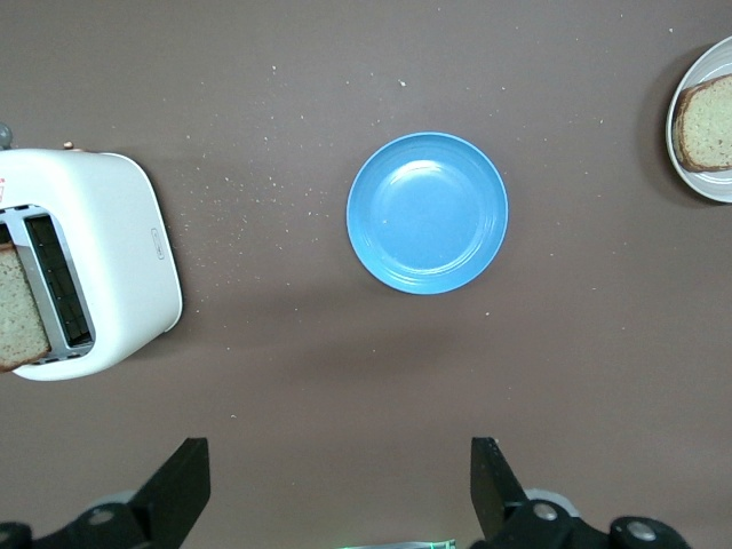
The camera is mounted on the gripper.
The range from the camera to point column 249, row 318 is 23.2 in.
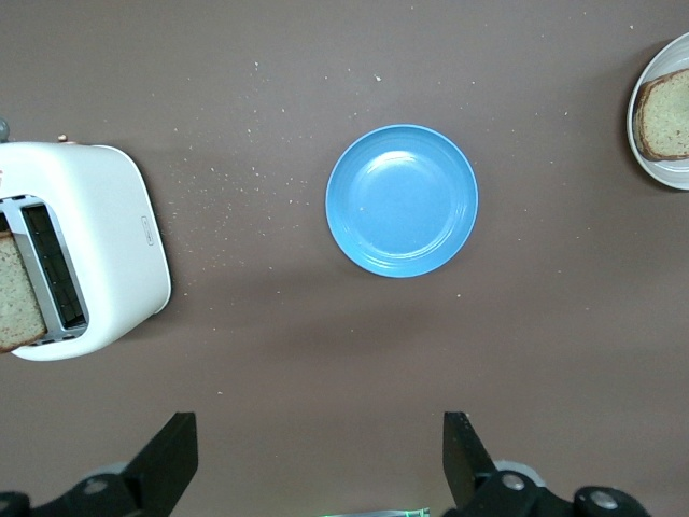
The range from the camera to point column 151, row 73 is 20.6 in.
